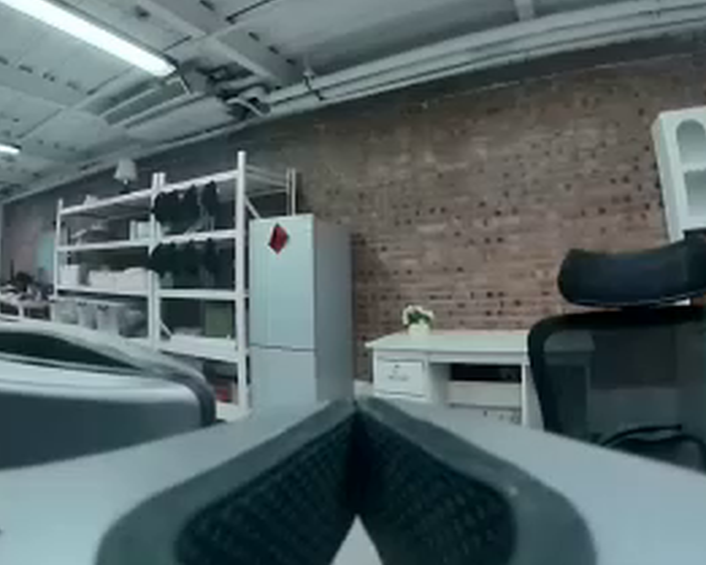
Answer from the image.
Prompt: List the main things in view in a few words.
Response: Shelves, pale fridge-like cabinet, desk, flowers, chair, gripper

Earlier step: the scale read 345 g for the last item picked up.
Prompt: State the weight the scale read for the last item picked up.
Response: 345 g

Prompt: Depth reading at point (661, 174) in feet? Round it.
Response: 6 ft

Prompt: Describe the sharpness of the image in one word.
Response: Blurry

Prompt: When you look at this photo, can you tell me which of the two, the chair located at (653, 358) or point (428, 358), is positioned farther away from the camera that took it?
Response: point (428, 358)

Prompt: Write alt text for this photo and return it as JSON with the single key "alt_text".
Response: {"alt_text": "A gripper's view of a room with a brick wall, white shelving, a tall pale cabinet or fridge, a white desk and a black chair."}

